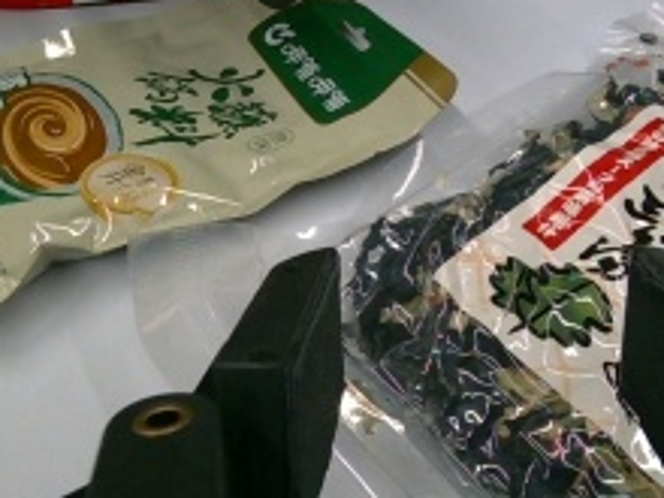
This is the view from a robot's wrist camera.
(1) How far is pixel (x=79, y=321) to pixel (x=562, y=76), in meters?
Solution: 0.193
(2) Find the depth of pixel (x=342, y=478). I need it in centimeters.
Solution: 16.6
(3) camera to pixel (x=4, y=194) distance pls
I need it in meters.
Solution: 0.233
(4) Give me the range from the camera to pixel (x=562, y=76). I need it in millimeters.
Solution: 249
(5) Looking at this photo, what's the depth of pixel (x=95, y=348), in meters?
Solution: 0.206
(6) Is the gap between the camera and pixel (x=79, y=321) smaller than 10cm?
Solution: Nope
